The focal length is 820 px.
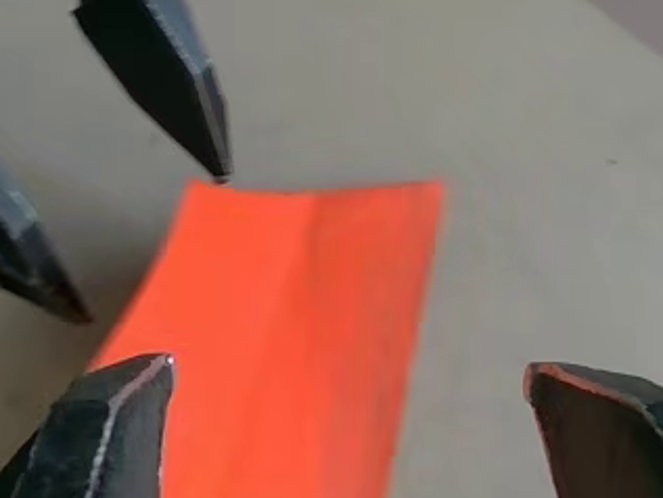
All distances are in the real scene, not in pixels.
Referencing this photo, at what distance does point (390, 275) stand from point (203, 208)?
50mm

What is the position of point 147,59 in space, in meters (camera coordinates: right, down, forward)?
(-0.041, -0.042, 0.183)

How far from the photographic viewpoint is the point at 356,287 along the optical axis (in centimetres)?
20.5

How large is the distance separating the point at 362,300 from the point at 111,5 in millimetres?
90

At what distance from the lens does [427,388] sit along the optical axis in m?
0.183

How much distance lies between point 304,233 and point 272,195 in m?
0.013

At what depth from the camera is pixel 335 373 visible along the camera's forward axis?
0.188 meters

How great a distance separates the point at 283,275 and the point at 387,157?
0.053m

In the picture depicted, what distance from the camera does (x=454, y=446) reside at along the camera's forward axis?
0.174m

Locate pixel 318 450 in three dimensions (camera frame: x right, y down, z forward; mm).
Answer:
(-3, 43, 174)

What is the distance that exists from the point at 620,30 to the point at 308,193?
161mm

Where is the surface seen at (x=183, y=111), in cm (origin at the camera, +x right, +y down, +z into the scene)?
(-3.4, -3.1, 18.5)

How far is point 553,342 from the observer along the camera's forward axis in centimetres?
19.8

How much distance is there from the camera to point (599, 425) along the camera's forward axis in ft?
0.281

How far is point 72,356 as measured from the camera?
17.5 centimetres

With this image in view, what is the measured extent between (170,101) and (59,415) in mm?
120

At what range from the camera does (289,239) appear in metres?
0.208

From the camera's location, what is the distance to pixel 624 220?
0.236m
